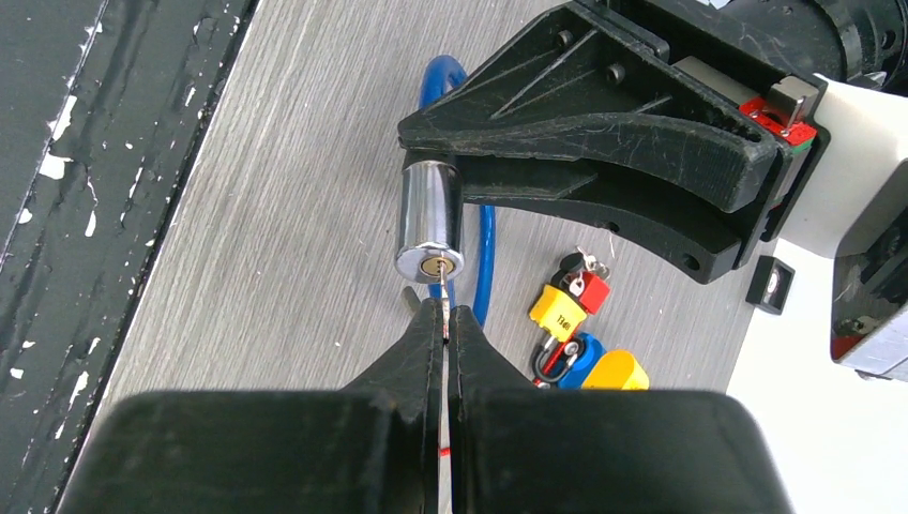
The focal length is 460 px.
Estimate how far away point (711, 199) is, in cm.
13.5
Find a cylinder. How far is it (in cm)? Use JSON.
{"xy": [433, 190], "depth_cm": 16.5}
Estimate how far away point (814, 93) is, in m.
0.12
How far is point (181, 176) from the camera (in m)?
0.28
